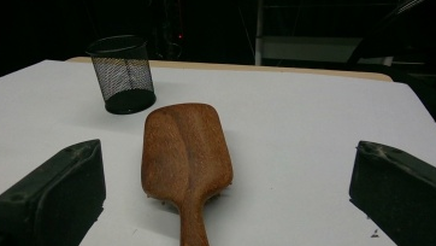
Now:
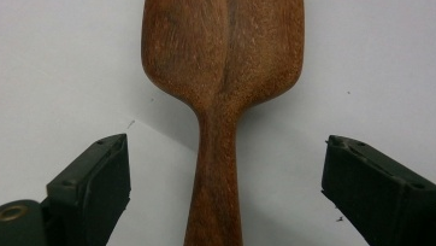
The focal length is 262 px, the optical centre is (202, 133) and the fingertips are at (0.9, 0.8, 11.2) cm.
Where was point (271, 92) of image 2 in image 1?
[217, 185]
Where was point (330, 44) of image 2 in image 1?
[254, 167]
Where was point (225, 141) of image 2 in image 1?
[195, 214]
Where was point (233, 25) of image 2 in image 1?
[190, 158]
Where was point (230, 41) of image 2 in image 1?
[189, 164]
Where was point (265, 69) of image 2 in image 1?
[211, 174]
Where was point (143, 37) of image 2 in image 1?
[142, 173]
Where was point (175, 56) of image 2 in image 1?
[161, 177]
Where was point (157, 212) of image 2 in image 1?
out of view
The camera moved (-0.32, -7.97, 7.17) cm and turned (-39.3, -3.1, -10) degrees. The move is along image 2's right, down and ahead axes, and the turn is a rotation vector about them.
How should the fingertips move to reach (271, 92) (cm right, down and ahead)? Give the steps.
Match in image 1: (217, 185)
Lens distortion: small
Without the rotation = (217, 185) rotated by (39.3, 3.1, 10) degrees = (241, -2)
Shift in y = -2 - 92 = -94 px
Pixels from centre = -2 - 133 = -135 px
Depth = (focal length · move down - pixels from centre · move ahead) / shift = (262 · (-7.97) - (-135) · 7.17) / (-94) = (-2088.14 - (-967.95)) / (-94) = -1120.19 / (-94) = 11.9 cm
Right of the camera = (x - centre x) · depth / focal length = (271 - 202) · 11.9 / 262 = 3.1 cm
Down from the camera = (y - centre y) · depth / focal length = (92 - 133) · 11.9 / 262 = -1.9 cm
Offset = (right, down, depth) - fingertips = (3.1, -1.9, 11.9) - (0.9, 0.8, 11.2) = (2.2, -2.7, 0.7) cm
Would closing now pinch that exact spot? no
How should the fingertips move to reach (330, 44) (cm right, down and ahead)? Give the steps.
Match in image 1: (254, 167)
Lens distortion: small
Without the rotation = (254, 167) rotated by (39.3, 3.1, 10) degrees = (289, -17)
Shift in y = -17 - 44 = -61 px
Pixels from centre = -17 - 133 = -150 px
Depth = (focal length · move down - pixels from centre · move ahead) / shift = (262 · (-7.97) - (-150) · 7.17) / (-61) = (-2088.14 - (-1075.5)) / (-61) = -1012.64 / (-61) = 16.6 cm
Right of the camera = (x - centre x) · depth / focal length = (330 - 202) · 16.6 / 262 = 8.1 cm
Down from the camera = (y - centre y) · depth / focal length = (44 - 133) · 16.6 / 262 = -5.6 cm
Offset = (right, down, depth) - fingertips = (8.1, -5.6, 16.6) - (0.9, 0.8, 11.2) = (7.2, -6.4, 5.4) cm
Would closing now pinch that exact spot? no
